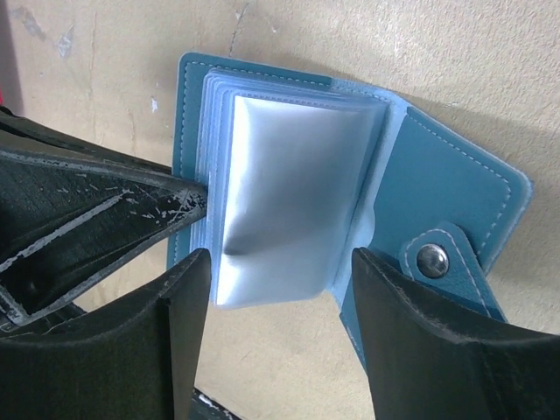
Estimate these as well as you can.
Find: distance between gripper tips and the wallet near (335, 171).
3.9 centimeters
